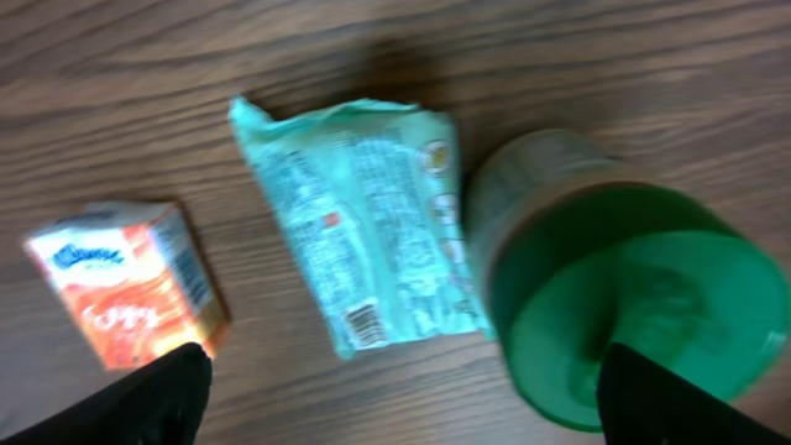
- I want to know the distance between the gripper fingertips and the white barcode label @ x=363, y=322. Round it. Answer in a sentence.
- Distance is 8 cm.
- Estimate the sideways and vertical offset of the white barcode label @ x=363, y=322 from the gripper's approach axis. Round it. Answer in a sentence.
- You'd move 1 cm to the left and 4 cm down.
